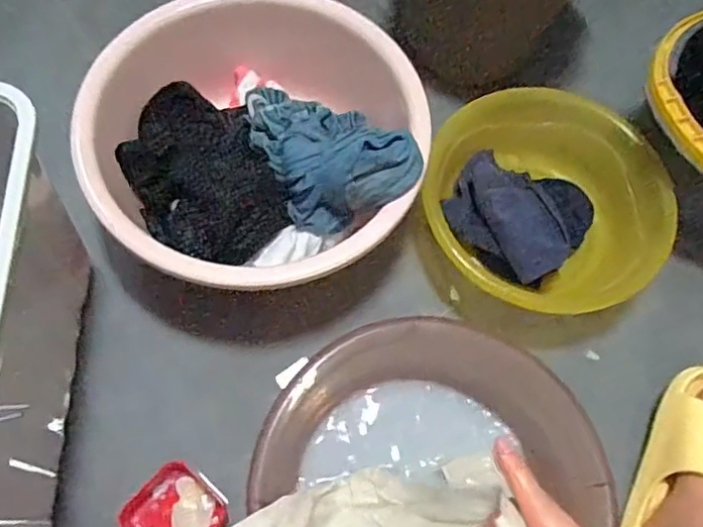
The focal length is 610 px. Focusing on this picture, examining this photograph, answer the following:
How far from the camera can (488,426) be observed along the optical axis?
686mm

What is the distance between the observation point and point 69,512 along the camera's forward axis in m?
0.635

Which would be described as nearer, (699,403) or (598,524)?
(598,524)

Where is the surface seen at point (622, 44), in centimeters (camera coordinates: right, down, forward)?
(50.9, -41.0, 115.7)

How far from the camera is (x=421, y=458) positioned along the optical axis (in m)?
0.687

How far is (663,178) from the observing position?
74.8 centimetres

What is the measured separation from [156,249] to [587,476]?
0.495m

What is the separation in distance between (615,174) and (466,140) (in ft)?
0.629

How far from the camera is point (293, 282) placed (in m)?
0.650

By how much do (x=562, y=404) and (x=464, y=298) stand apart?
0.645ft

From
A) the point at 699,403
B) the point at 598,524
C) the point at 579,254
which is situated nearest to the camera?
the point at 598,524

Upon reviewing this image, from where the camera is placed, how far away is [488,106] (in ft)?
2.388

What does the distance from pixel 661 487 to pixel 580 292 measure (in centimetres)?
22.8

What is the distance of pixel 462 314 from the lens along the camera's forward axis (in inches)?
30.79

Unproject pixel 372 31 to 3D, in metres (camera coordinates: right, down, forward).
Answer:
(0.025, -0.272, 0.718)

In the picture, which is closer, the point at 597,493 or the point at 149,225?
the point at 597,493

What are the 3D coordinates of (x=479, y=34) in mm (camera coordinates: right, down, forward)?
(191, -341, 917)

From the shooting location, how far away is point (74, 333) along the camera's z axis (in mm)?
691

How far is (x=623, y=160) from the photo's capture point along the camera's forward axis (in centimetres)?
75.8

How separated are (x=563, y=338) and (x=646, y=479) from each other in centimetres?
18.2

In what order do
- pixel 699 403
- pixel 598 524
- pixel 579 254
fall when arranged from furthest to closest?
pixel 579 254, pixel 699 403, pixel 598 524

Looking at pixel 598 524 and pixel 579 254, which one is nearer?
pixel 598 524

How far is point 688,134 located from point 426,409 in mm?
424
